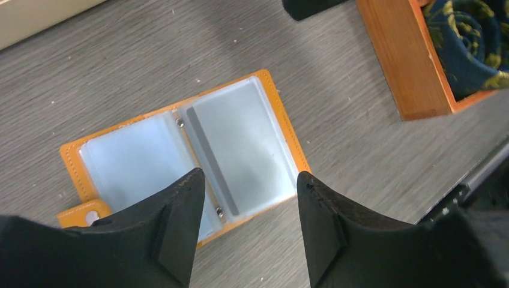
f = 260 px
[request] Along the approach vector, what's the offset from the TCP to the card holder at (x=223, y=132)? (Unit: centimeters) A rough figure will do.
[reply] 4cm
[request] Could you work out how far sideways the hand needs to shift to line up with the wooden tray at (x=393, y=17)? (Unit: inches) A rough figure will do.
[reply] right 5in
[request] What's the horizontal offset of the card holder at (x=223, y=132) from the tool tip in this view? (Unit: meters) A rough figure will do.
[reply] left 0.02m
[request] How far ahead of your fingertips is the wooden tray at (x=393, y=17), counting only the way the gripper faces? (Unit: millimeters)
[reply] 132mm
